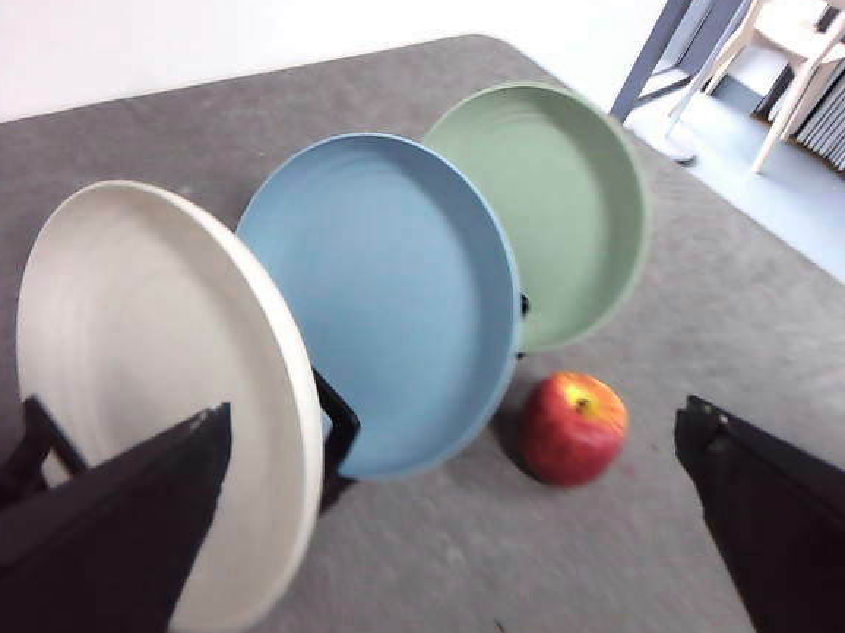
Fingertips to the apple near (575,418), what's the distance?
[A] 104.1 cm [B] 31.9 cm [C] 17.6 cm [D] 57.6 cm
B

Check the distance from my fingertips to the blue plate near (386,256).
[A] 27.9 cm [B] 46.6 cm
A

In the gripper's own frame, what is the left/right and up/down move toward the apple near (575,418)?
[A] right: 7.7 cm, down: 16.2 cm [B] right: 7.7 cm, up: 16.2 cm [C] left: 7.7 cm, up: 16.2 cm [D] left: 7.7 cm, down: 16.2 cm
A

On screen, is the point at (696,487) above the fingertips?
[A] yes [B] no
B

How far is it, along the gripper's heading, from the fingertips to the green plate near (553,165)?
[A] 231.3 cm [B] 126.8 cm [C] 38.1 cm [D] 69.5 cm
C

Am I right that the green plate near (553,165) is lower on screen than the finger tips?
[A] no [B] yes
A

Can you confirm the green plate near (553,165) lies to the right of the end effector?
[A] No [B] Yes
B

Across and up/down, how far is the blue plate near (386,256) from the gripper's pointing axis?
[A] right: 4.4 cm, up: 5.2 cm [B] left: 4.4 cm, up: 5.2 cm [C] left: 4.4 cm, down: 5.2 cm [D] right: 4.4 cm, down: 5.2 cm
C

